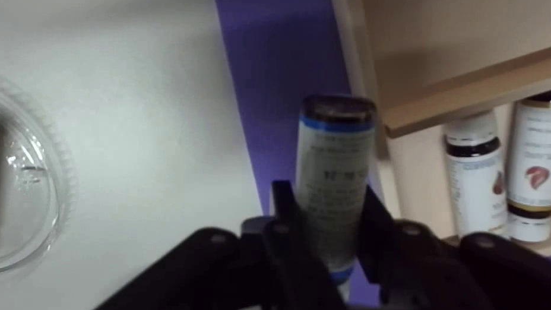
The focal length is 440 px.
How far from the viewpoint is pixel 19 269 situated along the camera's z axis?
23.4cm

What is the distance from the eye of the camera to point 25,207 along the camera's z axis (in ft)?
0.723

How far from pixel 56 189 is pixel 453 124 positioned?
0.660ft

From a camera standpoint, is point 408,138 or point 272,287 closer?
point 272,287

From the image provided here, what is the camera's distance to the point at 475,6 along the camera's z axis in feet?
0.684

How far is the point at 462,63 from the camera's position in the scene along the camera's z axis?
21.8 centimetres

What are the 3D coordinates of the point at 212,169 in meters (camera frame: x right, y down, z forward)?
(-0.033, 0.008, 0.226)

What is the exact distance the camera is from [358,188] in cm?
14.3

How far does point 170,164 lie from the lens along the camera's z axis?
0.730 ft

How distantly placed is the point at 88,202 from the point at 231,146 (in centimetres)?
8.2

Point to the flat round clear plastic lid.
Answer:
(24, 207)

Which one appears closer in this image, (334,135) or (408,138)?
(334,135)

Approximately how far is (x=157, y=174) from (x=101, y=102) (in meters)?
0.045

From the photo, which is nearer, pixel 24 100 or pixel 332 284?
pixel 332 284

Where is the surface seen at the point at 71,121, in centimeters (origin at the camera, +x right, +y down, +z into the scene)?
(-10.0, -1.7, 20.8)

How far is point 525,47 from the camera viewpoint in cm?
21.9

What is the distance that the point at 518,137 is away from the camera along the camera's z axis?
221mm

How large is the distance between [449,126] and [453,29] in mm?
45
